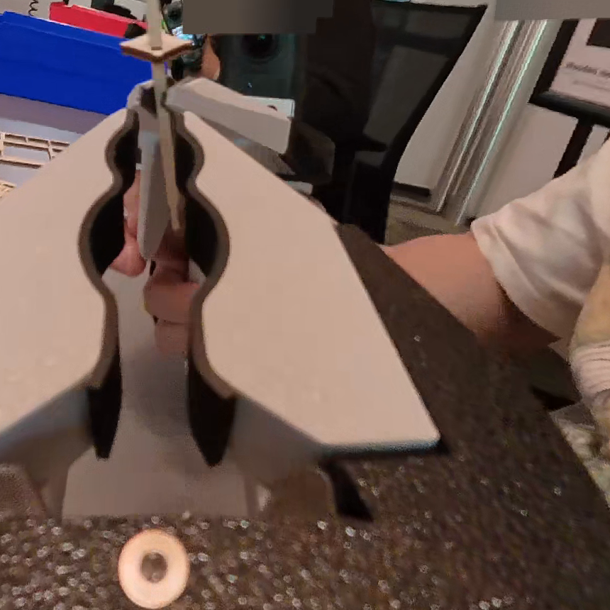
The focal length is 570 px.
closest to cam between point (81, 379) and point (581, 382)? Point (81, 379) is closer.
Say which is nearer to the lens: point (253, 191) or point (73, 286). Point (73, 286).
How far into the scene is point (348, 206), counting from the camera? Roughly is fine. It's about 134 cm away.
What distance separates point (313, 469) from the camera? Roughly is fine. Roughly 7 cm.
Work out how far point (296, 226) is from the camera's viewpoint. Roughly is fine. Maybe 10 cm.
